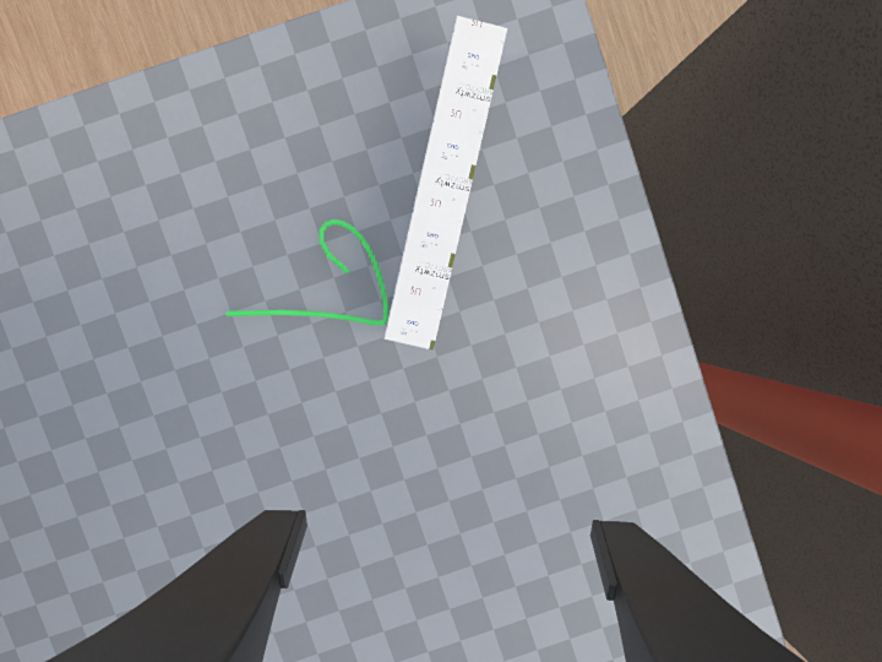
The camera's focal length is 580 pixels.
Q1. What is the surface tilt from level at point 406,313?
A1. 0 degrees.

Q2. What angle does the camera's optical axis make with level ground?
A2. 86 degrees.

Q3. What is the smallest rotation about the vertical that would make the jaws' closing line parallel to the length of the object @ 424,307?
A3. 78 degrees.

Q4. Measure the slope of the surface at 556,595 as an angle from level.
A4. 0 degrees.

